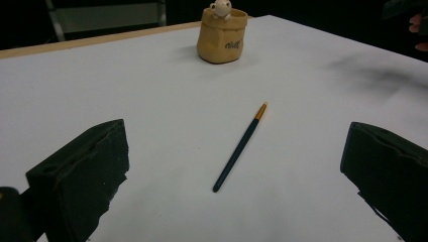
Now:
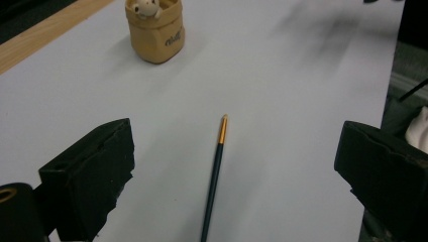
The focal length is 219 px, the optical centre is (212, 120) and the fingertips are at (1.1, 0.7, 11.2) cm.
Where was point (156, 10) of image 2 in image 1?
[228, 13]
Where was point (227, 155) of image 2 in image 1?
[260, 131]
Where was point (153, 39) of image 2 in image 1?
[217, 38]
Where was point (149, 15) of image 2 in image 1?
[221, 16]
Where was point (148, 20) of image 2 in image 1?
[219, 20]
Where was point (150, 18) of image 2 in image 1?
[221, 19]
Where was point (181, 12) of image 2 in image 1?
[245, 27]
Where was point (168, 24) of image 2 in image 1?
[232, 30]
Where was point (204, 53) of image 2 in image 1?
[255, 67]
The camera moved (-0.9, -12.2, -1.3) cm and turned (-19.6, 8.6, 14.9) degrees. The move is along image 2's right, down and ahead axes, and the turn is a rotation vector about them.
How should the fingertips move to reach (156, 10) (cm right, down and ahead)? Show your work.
Match in image 1: (228, 13)
Lens distortion: small
Without the rotation = (228, 13) rotated by (19.6, -8.6, -14.9) degrees = (147, -101)
Disparity in y = -101 - 10 = -111 px
Pixels from centre = -101 - 120 = -221 px
Depth = (focal length · move down - pixels from centre · move ahead) / disparity = (219 · (-12.2) - (-221) · (-1.3)) / (-111) = (-2671.8 - 287.3) / (-111) = -2959.1 / (-111) = 26.7 cm
Right of the camera = (x - centre x) · depth / focal length = (156 - 212) · 26.7 / 219 = -6.8 cm
Down from the camera = (y - centre y) · depth / focal length = (10 - 120) · 26.7 / 219 = -13.4 cm
Offset = (right, down, depth) - fingertips = (-6.8, -13.4, 26.7) - (1.1, 0.7, 11.2) = (-7.9, -14.1, 15.5) cm
Would closing now pinch that exact spot? no
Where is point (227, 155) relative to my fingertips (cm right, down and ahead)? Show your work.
Match in image 1: (260, 131)
Lens distortion: small
Without the rotation = (260, 131) rotated by (19.6, -8.6, -14.9) degrees = (219, 46)
Disparity in y = 46 - 155 = -109 px
Pixels from centre = 46 - 120 = -74 px
Depth = (focal length · move down - pixels from centre · move ahead) / disparity = (219 · (-12.2) - (-74) · (-1.3)) / (-109) = (-2671.8 - 96.2) / (-109) = -2768 / (-109) = 25.4 cm
Right of the camera = (x - centre x) · depth / focal length = (227 - 212) · 25.4 / 219 = 1.7 cm
Down from the camera = (y - centre y) · depth / focal length = (155 - 120) · 25.4 / 219 = 4.1 cm
Offset = (right, down, depth) - fingertips = (1.7, 4.1, 25.4) - (1.1, 0.7, 11.2) = (0.6, 3.4, 14.2) cm
Would closing now pinch that exact spot? no
